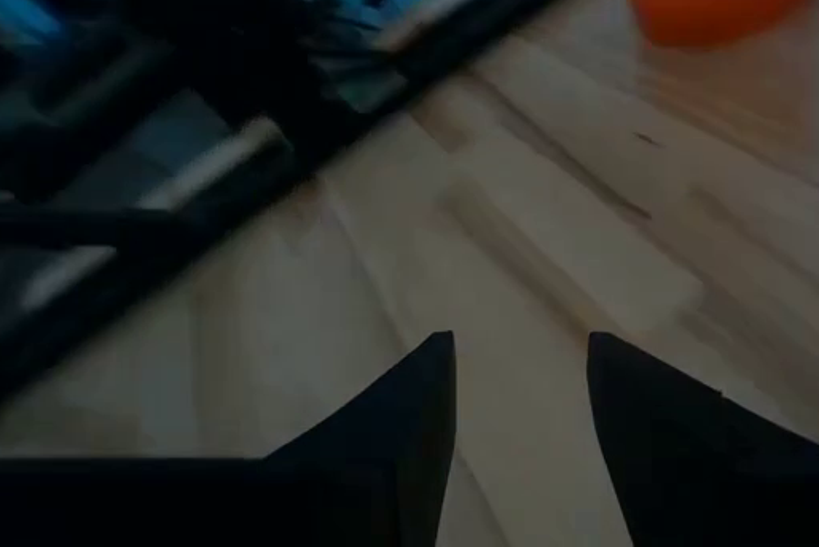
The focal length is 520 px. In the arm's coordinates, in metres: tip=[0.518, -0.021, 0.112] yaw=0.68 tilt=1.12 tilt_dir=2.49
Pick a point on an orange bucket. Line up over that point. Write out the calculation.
Orange bucket: at (713, 3)
Spot straight below the gripper: (647, 504)
Offset right in the picture ≈ 0.099 m
Offset up in the picture ≈ 0.257 m
Picture right, in the arm's axes = (cos(yaw), sin(yaw)) = (cos(0.68), sin(0.68)) = (0.778, 0.629)
Picture up, in the arm's axes = (-sin(yaw), cos(yaw)) = (-0.629, 0.778)
Move = offset right · picture right + offset up · picture up = 0.099 · (0.778, 0.629) + 0.257 · (-0.629, 0.778) = (-0.085, 0.262) m
Goal = tip + move = (0.518, -0.021) + (-0.085, 0.262) = (0.433, 0.241) m
Length of the move = √((-0.085)² + 0.262²) = 0.275 m
Lined up before moving (within 0.02 m)? 0.275 ≥ 0.02, so no
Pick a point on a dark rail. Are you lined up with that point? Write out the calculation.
Dark rail: at (247, 190)
Spot straight below the gripper: (647, 504)
Offset right in the picture ≈ -0.270 m
Offset up in the picture ≈ 0.271 m
Picture right, in the arm's axes = (cos(yaw), sin(yaw)) = (cos(0.68), sin(0.68)) = (0.778, 0.629)
Picture up, in the arm's axes = (-sin(yaw), cos(yaw)) = (-0.629, 0.778)
Move = offset right · picture right + offset up · picture up = -0.270 · (0.778, 0.629) + 0.271 · (-0.629, 0.778) = (-0.381, 0.041) m
Goal = tip + move = (0.518, -0.021) + (-0.381, 0.041) = (0.137, 0.020) m
Length of the move = √((-0.381)² + 0.041²) = 0.383 m
Lined up (within 0.02 m)? 0.383 ≥ 0.02, so no
